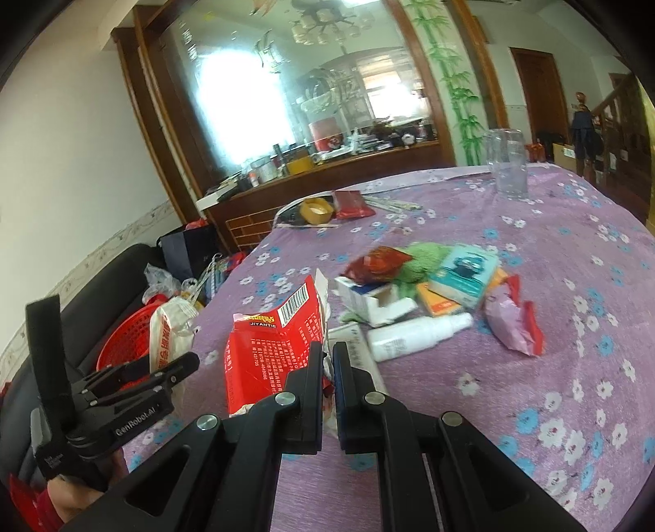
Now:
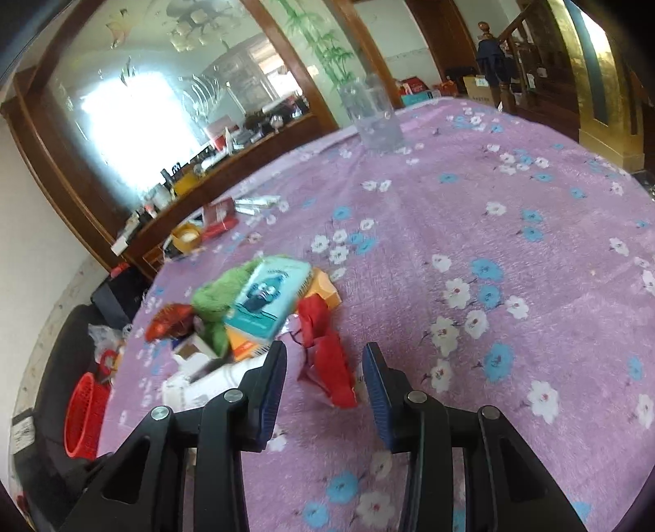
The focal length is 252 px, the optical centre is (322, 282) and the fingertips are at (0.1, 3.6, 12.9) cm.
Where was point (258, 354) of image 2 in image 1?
[457, 313]
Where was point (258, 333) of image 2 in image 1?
[471, 292]
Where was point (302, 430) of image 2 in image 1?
[493, 377]
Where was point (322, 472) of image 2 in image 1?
[511, 410]
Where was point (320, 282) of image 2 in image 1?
[500, 273]
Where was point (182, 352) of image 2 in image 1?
[378, 296]
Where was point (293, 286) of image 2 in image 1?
[491, 267]
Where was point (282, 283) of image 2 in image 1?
[484, 263]
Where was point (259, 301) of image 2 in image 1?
[467, 271]
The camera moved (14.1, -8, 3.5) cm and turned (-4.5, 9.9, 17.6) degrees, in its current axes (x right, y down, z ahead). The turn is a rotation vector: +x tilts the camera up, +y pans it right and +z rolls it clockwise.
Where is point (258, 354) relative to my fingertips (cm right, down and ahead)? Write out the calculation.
Match in image 1: (457, 313)
Lens distortion: too large to triangulate
Depth by eye ≈ 19.4 cm
Right of the camera ≈ -5.2 cm
Down from the camera ≈ 5.8 cm
Offset = (right, down, depth) - fingertips = (-5.2, 5.8, 19.4) - (0.1, 3.6, 12.9) = (-5.3, 2.2, 6.5) cm
Between the fingers? no
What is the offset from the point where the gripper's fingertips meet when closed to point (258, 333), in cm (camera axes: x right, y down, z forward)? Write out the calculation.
Match in image 1: (471, 292)
Lens distortion: too large to triangulate
Depth by eye ≈ 18.2 cm
Right of the camera ≈ -4.8 cm
Down from the camera ≈ 3.8 cm
Offset = (right, down, depth) - fingertips = (-4.8, 3.8, 18.2) - (0.1, 3.6, 12.9) = (-4.9, 0.2, 5.3) cm
Between the fingers? no
